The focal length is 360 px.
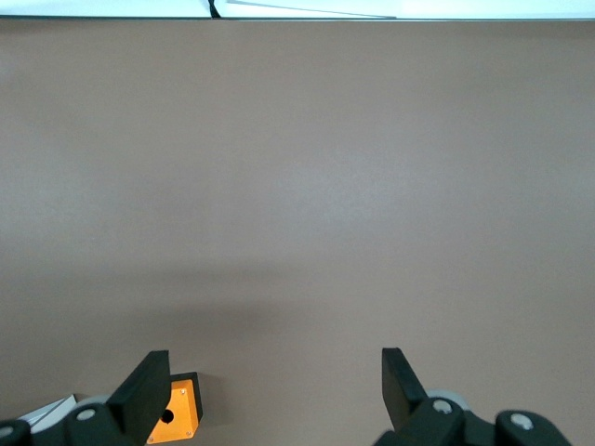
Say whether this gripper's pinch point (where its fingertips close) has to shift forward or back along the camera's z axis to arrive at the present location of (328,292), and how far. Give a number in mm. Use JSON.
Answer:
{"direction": "forward", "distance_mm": 449}

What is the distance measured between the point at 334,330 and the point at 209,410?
254 millimetres

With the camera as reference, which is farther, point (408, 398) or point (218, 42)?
point (218, 42)

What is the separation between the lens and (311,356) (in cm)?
61.4

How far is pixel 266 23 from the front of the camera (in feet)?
2.000

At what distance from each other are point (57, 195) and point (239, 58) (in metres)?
0.389

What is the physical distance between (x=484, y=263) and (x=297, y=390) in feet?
1.278

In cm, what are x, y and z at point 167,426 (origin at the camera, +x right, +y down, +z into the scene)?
(-20.3, 31.2, 54.8)

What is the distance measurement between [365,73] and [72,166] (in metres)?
0.525

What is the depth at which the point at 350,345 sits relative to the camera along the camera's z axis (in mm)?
614

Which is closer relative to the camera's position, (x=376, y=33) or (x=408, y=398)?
(x=408, y=398)

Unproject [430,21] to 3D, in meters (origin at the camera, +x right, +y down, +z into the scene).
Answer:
(0.225, -0.348, 0.611)

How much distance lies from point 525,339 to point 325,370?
35.0 centimetres

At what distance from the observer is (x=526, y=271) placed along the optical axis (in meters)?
0.616

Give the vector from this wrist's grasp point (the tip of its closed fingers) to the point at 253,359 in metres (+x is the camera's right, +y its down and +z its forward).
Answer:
(-0.069, 0.170, 0.449)

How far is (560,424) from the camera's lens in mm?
619

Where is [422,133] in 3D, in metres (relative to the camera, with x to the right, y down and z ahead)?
(0.209, -0.156, 0.612)

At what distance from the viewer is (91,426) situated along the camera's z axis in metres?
0.098

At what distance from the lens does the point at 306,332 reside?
0.613m

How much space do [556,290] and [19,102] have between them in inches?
38.36

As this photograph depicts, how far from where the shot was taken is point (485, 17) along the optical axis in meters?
0.609

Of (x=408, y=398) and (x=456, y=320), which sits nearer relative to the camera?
(x=408, y=398)

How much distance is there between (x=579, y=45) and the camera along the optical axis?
613 millimetres

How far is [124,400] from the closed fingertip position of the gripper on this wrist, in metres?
0.068

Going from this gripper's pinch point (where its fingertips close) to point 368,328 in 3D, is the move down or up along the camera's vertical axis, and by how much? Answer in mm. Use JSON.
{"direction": "down", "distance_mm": 118}
